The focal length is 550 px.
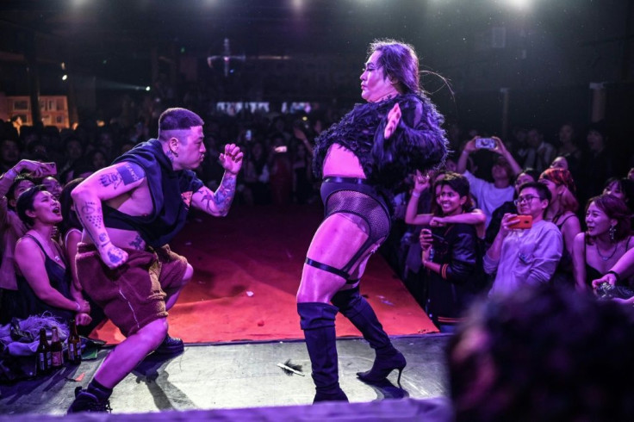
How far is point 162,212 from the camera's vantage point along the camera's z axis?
2.85 meters

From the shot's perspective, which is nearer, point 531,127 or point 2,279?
point 2,279

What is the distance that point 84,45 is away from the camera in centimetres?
1791

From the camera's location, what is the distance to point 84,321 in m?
3.82

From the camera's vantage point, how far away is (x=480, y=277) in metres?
4.28

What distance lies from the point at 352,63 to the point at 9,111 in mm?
10908

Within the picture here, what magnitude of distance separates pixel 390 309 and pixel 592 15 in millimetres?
5966

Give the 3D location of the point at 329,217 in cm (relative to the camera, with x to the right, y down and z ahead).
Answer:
(6, 3, 258)

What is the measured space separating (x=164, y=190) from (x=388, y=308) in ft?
9.10

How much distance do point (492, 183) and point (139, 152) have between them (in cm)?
441

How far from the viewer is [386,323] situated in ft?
15.1

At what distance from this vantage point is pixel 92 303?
4508 millimetres

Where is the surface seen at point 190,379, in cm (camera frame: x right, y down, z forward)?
(-69, 93, 303)

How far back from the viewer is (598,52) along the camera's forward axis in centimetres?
807

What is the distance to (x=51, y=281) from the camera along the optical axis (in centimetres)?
382

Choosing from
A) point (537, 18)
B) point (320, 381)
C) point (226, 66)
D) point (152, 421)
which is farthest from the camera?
point (226, 66)

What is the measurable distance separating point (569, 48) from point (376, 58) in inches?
287

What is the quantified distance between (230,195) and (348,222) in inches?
38.8

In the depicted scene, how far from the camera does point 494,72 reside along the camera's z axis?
11.3 meters

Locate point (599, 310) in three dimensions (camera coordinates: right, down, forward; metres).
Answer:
(0.34, 0.12, 0.67)

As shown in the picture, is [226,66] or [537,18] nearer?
[537,18]

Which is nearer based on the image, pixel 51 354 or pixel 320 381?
pixel 320 381

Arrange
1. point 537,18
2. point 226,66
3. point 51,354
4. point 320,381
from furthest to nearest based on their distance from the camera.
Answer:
point 226,66, point 537,18, point 51,354, point 320,381
